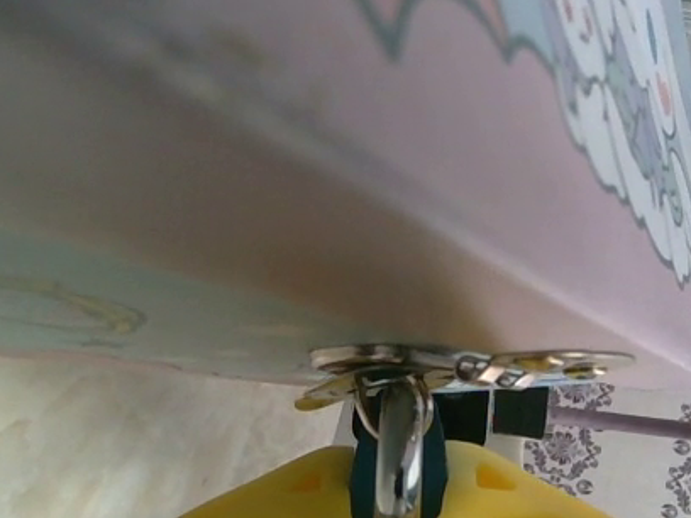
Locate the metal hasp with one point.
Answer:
[417,369]

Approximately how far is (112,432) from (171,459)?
57mm

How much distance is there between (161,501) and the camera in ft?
0.923

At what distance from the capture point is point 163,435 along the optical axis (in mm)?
268

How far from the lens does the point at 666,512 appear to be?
1.973 feet

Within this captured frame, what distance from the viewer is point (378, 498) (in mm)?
72

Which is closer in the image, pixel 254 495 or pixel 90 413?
pixel 254 495

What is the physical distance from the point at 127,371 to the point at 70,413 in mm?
28

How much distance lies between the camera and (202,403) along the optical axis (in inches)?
11.71

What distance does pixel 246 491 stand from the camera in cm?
7.9

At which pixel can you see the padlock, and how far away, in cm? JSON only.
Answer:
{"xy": [397, 484], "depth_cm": 7.1}

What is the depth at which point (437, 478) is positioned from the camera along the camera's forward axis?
0.266 ft

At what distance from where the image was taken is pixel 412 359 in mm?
77

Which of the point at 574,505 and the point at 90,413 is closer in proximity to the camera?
the point at 574,505

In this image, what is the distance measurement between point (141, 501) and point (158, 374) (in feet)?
0.175

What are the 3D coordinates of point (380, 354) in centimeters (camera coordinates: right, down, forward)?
(0.4, 1.1, 7.8)

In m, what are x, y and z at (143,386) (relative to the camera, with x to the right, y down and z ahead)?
(-0.072, 0.046, 0.243)
